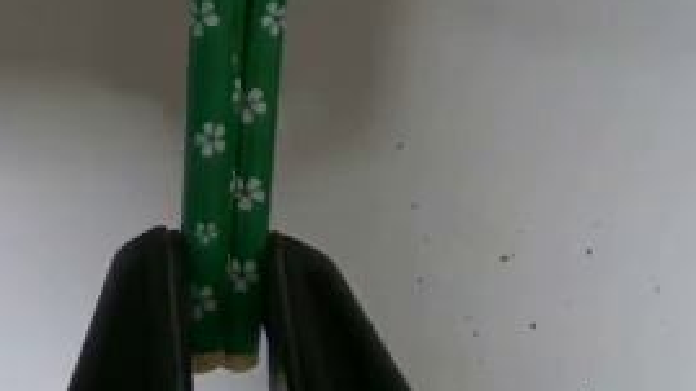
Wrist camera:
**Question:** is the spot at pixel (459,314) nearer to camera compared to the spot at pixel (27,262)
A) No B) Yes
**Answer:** A

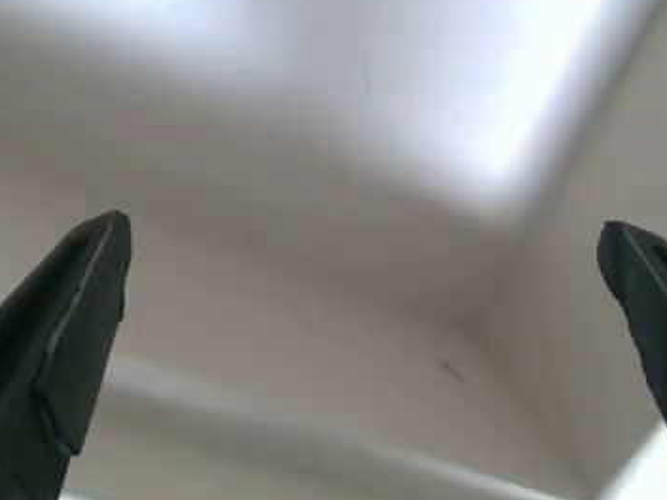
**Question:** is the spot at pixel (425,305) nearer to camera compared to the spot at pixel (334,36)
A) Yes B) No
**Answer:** B

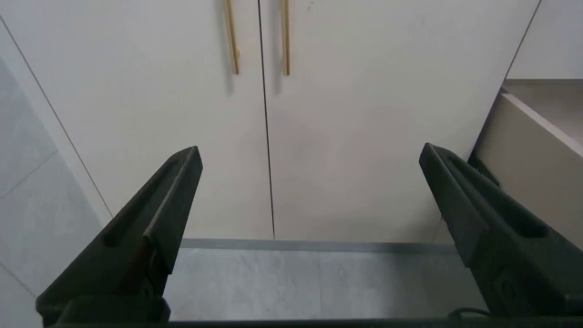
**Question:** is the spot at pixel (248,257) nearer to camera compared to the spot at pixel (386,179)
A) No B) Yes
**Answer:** A

